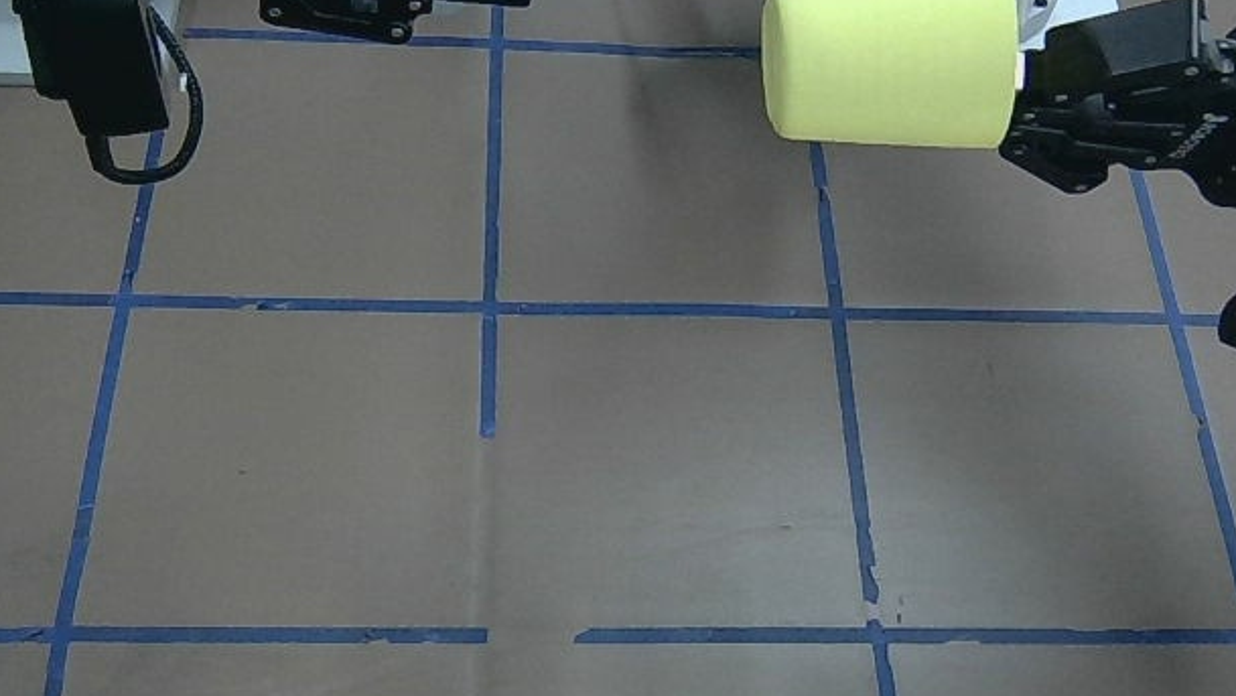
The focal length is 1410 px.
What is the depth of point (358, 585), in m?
0.864
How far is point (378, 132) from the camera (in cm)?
103.9
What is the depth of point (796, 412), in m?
0.942
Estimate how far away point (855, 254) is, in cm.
100.3
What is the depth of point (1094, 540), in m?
0.903
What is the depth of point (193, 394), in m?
0.928
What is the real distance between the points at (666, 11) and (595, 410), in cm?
36.4
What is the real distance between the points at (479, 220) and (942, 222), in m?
0.336
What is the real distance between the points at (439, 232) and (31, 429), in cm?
30.1
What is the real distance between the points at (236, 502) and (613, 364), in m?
0.261
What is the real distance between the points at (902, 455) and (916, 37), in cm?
46.2
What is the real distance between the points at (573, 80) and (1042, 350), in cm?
40.2
